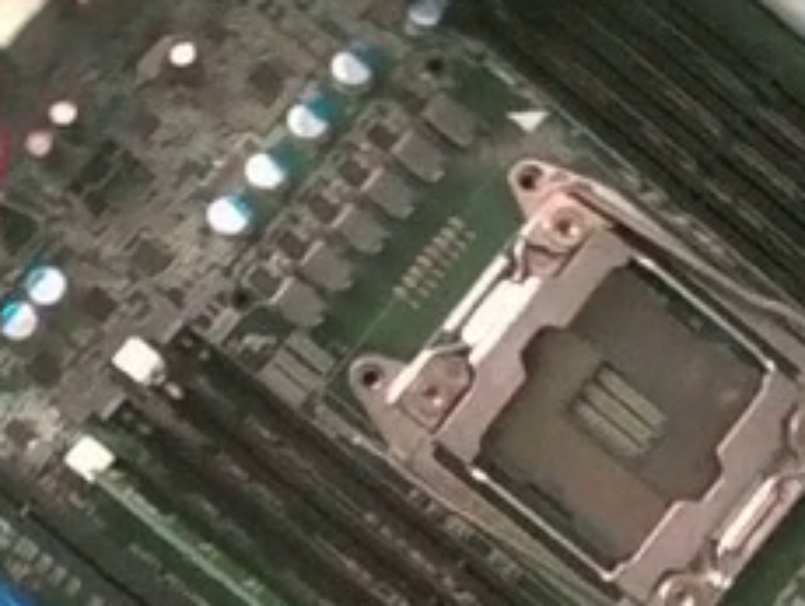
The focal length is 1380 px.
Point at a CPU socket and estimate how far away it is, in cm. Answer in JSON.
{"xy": [631, 415], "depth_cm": 30.4}
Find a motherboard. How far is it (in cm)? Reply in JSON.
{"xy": [467, 408], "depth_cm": 29.5}
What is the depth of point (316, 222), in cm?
30.2
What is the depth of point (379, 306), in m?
0.302
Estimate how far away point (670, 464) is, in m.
0.302
